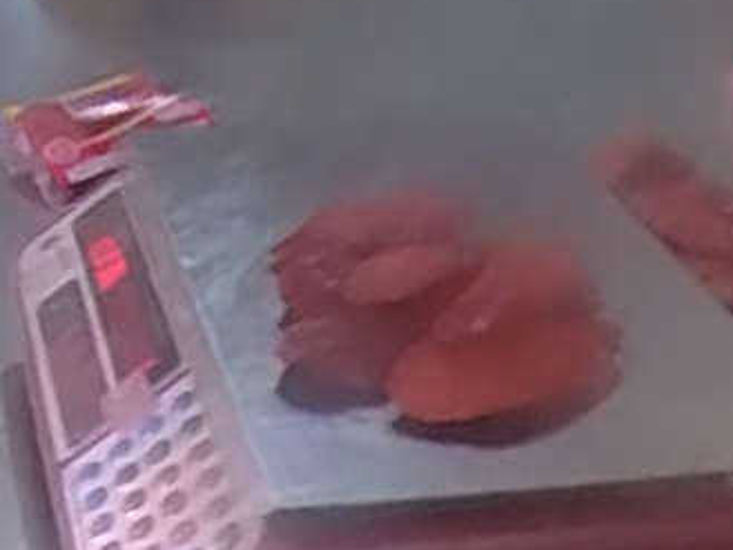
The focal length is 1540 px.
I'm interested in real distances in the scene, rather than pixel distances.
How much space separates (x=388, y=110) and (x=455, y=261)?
78.8 cm

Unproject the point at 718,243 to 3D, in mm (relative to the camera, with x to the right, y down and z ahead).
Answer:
(229, -20, 1031)

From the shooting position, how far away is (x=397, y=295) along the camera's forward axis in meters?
0.689

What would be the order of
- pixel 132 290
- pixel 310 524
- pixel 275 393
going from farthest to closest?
pixel 132 290
pixel 275 393
pixel 310 524

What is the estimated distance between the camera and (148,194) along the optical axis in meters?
0.851

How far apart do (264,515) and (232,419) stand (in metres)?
0.068

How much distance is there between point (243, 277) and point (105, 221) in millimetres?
128

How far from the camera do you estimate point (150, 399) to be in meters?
0.706

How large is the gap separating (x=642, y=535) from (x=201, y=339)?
0.692 feet

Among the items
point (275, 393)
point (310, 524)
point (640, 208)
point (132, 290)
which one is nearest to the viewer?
point (310, 524)

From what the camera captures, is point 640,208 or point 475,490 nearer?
point 475,490

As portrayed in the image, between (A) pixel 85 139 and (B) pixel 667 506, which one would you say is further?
(A) pixel 85 139

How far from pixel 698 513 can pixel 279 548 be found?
0.184m

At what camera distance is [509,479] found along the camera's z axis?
0.634 meters

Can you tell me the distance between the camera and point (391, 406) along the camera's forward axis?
65.0 centimetres

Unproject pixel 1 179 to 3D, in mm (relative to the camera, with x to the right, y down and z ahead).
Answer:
(-272, -72, 1130)

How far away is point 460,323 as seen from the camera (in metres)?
0.667

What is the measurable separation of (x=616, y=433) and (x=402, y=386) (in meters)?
0.094

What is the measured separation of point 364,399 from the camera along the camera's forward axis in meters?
0.650

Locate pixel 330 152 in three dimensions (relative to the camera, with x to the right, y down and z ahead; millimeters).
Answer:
(-21, -72, 907)

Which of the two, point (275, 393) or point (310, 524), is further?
point (275, 393)

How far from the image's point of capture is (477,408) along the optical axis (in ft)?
2.154

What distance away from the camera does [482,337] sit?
0.668 meters
